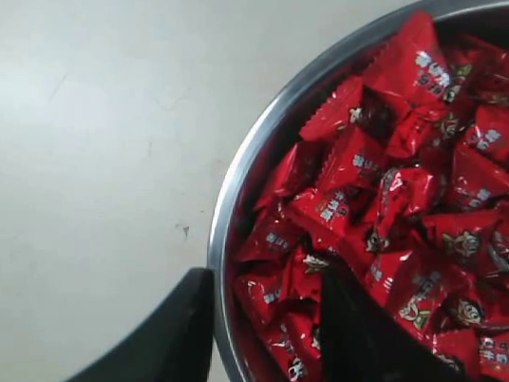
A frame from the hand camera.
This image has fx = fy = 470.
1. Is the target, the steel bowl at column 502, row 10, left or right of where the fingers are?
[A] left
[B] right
B
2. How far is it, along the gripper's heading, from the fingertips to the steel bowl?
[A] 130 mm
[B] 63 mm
B
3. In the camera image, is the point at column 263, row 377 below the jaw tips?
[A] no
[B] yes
B
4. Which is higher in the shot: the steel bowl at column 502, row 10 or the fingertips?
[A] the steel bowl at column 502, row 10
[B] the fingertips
A
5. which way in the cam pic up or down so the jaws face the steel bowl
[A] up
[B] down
A
